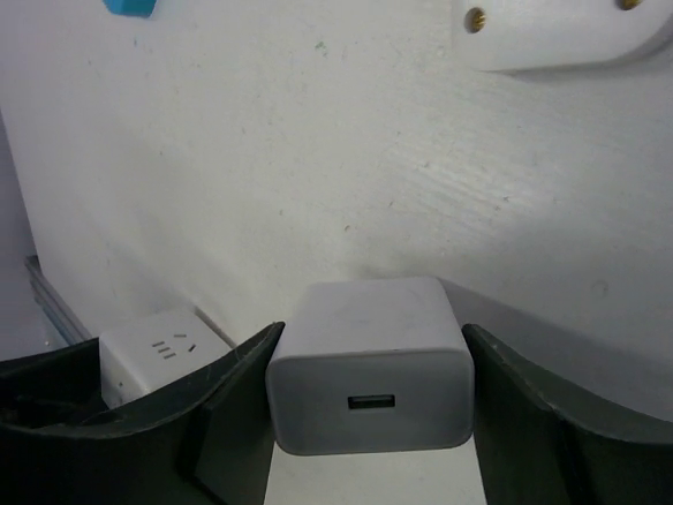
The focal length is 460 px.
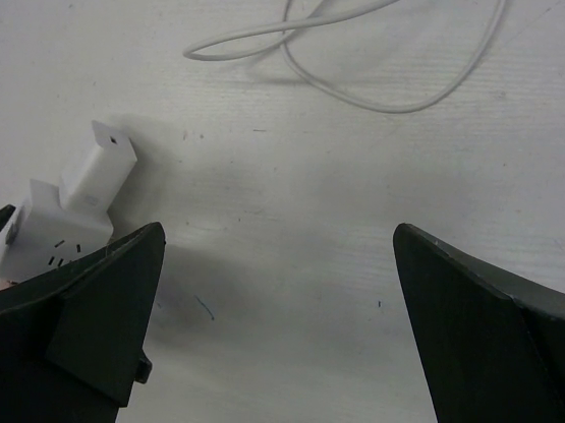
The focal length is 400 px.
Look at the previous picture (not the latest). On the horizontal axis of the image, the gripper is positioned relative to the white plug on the left.
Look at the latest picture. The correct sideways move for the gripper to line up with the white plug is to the left.
